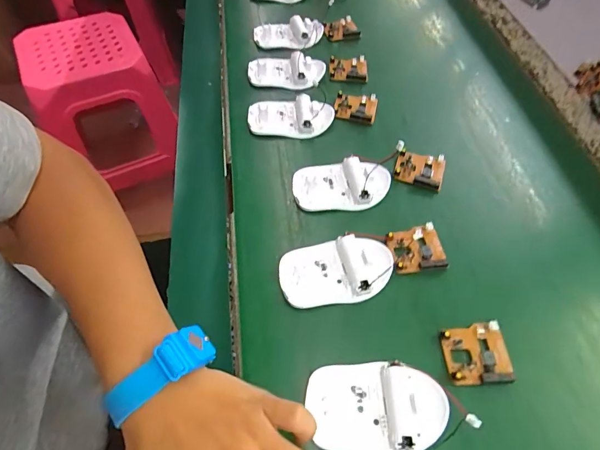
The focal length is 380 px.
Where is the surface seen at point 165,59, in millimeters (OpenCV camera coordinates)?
(-519, -639, 1436)

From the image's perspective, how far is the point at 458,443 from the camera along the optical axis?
0.272m

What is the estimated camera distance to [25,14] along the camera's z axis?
1.494 m

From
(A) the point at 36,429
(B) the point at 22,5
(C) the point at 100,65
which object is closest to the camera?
(A) the point at 36,429

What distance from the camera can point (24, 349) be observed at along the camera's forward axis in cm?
36.6

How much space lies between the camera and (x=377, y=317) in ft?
1.064

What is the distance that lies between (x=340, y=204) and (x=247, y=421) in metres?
0.210

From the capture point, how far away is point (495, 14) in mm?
615

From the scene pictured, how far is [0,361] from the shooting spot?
344 millimetres

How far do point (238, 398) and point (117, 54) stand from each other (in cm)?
99.9

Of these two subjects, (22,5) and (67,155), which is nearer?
(67,155)

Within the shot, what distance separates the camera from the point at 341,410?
0.915ft

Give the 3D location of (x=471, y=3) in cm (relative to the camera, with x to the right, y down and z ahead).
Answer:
(29.1, -37.8, 62.7)

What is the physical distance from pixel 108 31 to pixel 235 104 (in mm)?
820

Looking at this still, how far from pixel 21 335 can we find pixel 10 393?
2.00 inches

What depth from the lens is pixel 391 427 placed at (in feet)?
0.871

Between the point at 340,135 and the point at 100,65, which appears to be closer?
the point at 340,135

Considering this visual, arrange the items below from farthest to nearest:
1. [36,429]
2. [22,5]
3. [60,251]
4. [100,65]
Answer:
1. [22,5]
2. [100,65]
3. [36,429]
4. [60,251]

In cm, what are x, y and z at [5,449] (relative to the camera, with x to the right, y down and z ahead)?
(-25.6, 19.4, 34.3)

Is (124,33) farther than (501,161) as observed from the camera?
Yes

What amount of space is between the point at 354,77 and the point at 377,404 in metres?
0.383

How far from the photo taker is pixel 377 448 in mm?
270

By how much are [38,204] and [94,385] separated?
0.765 feet
